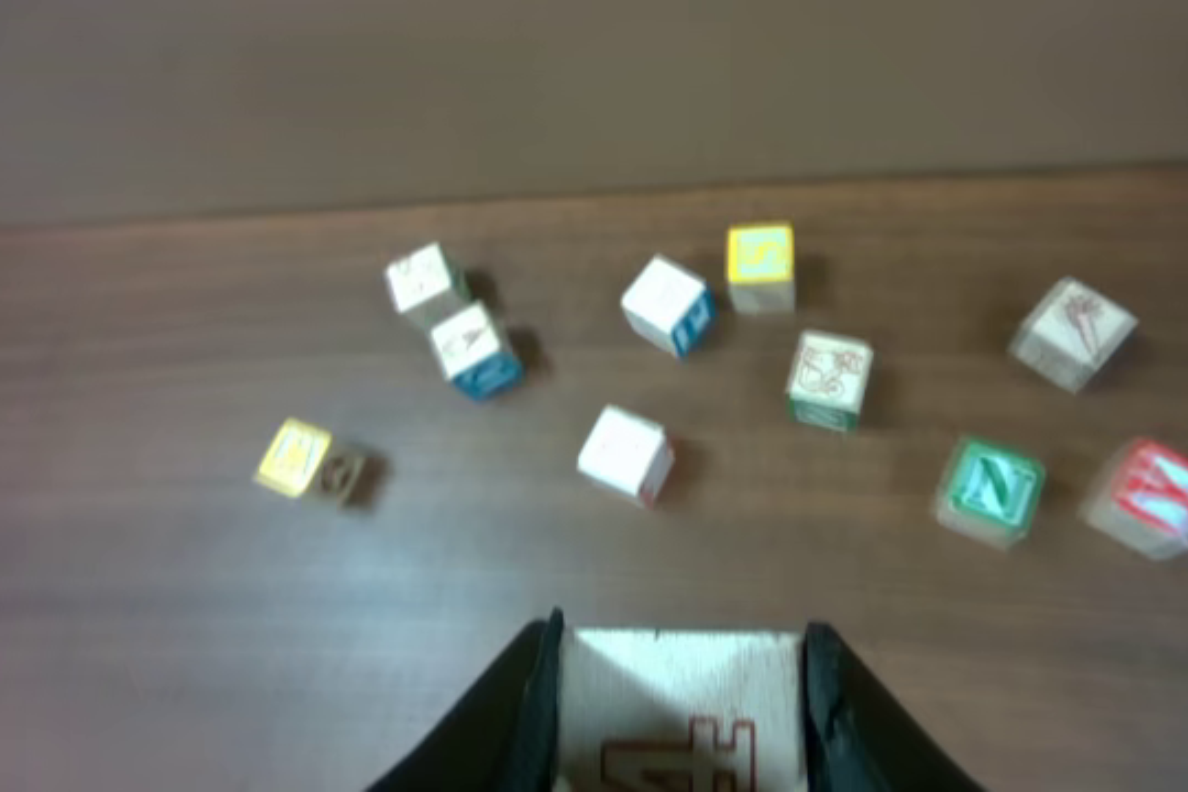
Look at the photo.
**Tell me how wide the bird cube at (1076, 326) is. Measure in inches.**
1.4 inches

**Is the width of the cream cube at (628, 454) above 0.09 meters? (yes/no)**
No

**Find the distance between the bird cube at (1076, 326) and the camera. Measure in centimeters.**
29.5 centimeters

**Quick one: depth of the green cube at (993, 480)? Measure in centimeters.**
27.8 centimeters

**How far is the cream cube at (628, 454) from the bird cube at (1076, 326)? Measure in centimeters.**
19.5 centimeters

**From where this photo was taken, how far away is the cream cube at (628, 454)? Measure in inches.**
12.1 inches

